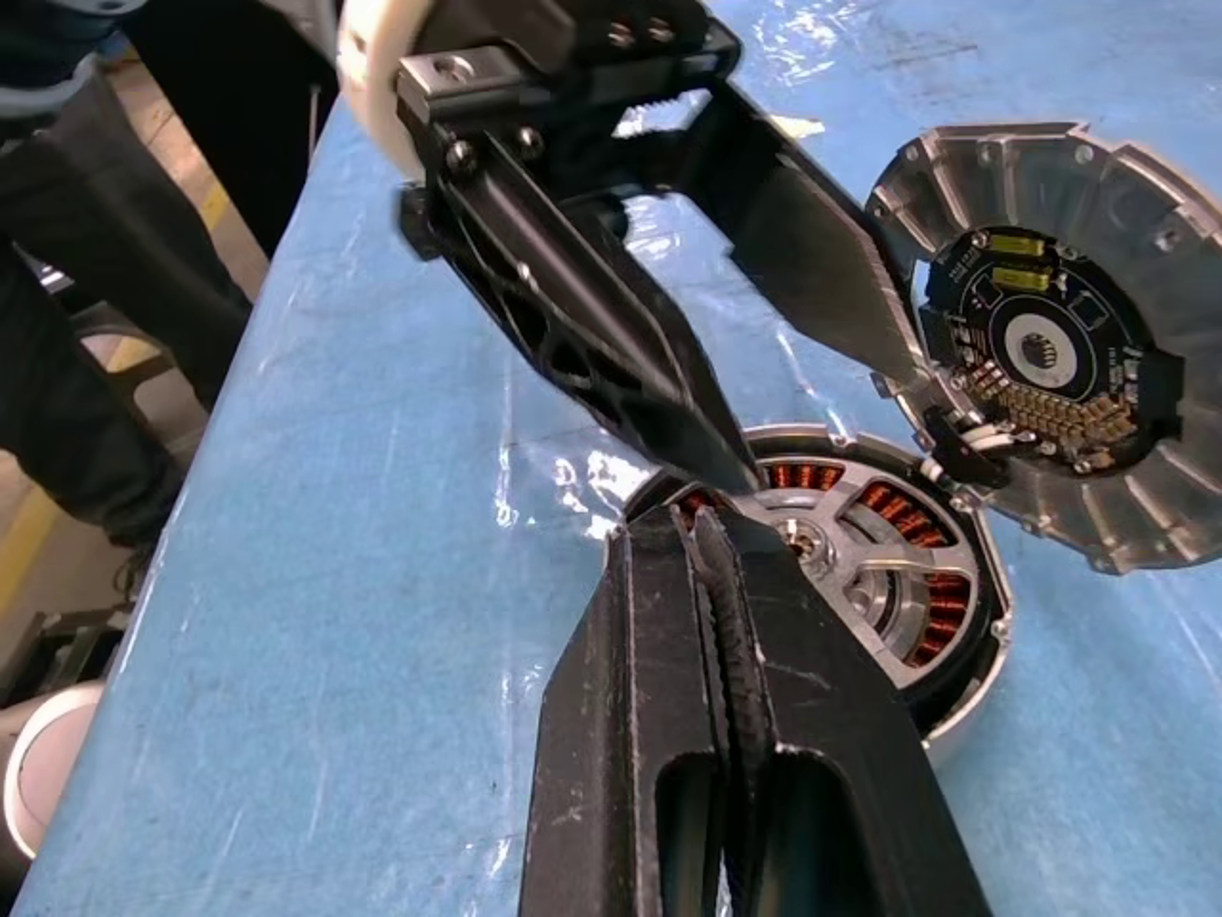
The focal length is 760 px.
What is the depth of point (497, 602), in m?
0.226
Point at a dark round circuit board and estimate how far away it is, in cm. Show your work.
Location: (1045, 342)
Opposite edges: (952, 247), (1147, 452)
Size in the image = √((1147 - 952)² + (452 - 247)²) = 283 px
True size ≈ 5.0 cm
Distance = focal length · true size / size in the image = 760 · 5.0 / 283 = 13.4 cm
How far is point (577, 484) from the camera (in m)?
0.250
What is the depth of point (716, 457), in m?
0.120
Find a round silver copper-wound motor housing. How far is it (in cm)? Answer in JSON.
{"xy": [1072, 253], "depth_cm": 12.4}
